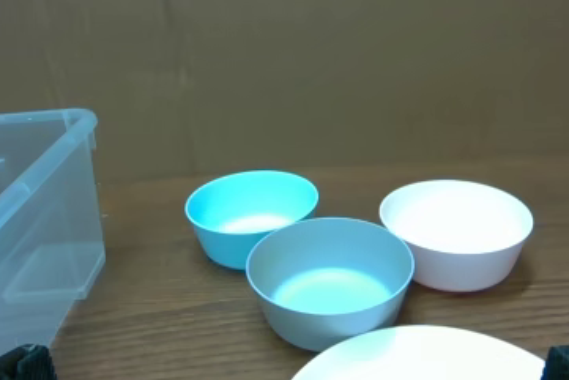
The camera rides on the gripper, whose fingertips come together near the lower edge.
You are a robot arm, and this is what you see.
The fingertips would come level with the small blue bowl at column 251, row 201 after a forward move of 39.2 cm.
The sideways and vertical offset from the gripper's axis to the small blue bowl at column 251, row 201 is 4.2 cm left and 15.4 cm down.
